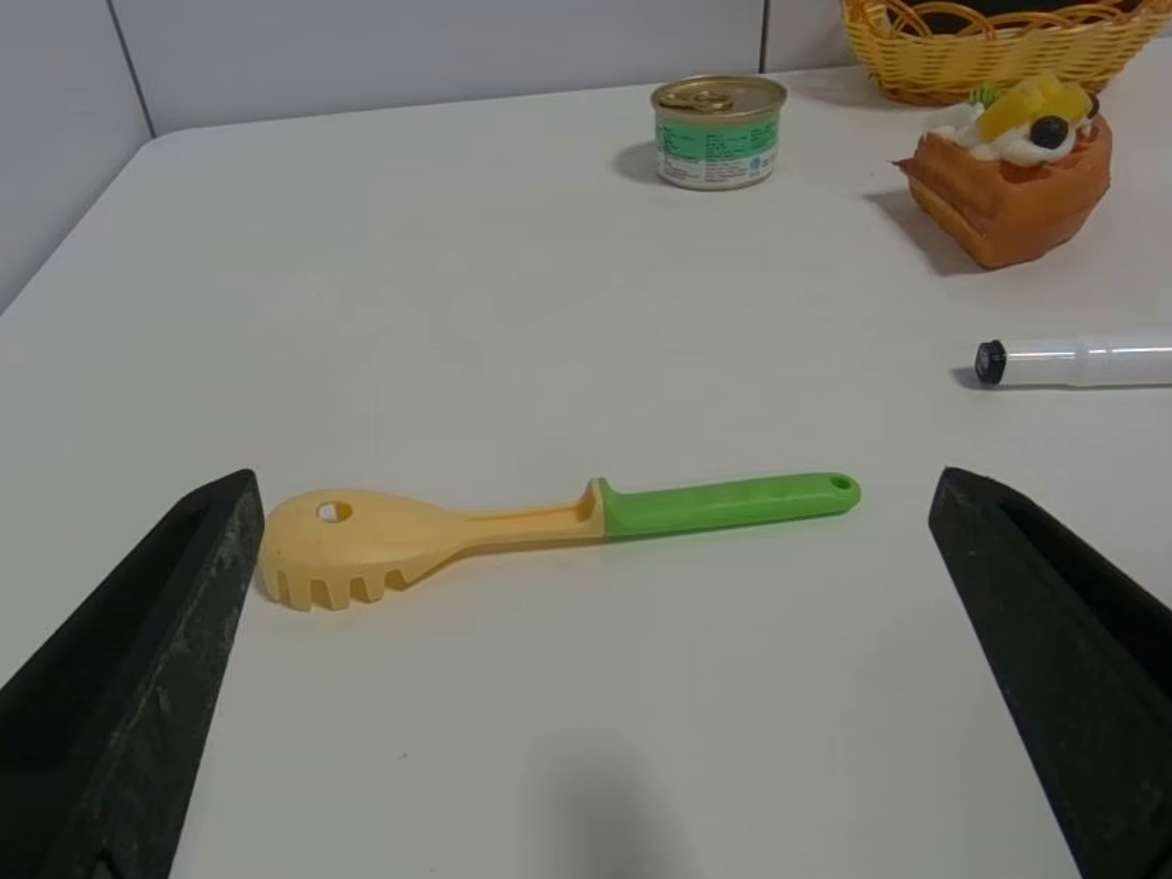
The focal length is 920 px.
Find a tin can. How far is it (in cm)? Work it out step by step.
Pixel: (713, 108)
Edge pixels: (656, 132), (777, 132)
Apparent size = 777 - 656 = 121 px
Real size ≈ 5.9 cm
Distance from the camera = focal length * real size / apparent size = 920 * 5.9 / 121 = 44.9 cm
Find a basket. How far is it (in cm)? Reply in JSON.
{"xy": [915, 76], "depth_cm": 51.3}
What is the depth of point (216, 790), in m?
0.23
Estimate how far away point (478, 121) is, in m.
0.56
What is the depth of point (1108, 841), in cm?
8.6
